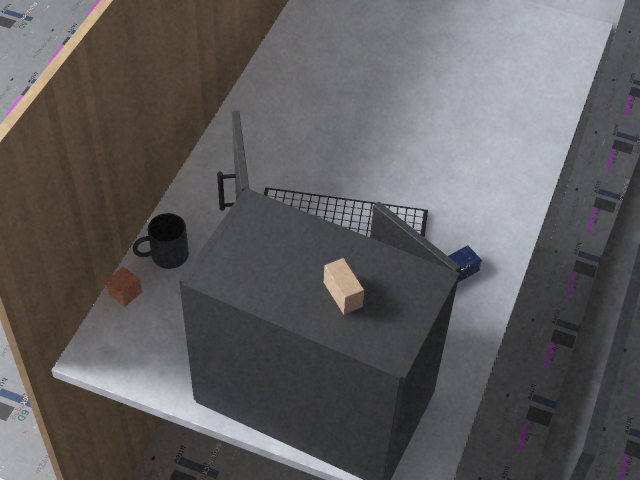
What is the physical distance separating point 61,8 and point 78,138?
2287 millimetres

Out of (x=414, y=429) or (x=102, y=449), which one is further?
(x=102, y=449)

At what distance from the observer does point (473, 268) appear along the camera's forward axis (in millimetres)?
2297

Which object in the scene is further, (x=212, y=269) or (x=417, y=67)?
(x=417, y=67)

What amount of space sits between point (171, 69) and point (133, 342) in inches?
23.86

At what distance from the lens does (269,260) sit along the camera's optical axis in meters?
1.843

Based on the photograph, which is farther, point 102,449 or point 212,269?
point 102,449

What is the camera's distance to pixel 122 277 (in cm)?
222.9

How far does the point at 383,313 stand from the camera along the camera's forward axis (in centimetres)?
178.4

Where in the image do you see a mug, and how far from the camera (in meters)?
(165, 241), 2.343 meters

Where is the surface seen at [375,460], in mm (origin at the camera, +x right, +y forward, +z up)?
(97, 1946, -386)

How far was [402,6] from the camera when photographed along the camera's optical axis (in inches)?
111.64

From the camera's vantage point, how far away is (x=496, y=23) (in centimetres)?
280.5

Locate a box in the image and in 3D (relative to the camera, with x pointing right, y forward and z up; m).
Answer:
(343, 286), at (0.037, 1.756, -0.073)

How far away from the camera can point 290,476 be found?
3033 mm

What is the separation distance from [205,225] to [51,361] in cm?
42.6

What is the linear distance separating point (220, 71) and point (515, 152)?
73.4 cm

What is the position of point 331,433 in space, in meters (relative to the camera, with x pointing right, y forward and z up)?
(0.020, 1.948, -0.339)

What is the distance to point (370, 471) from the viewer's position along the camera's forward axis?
1.985m
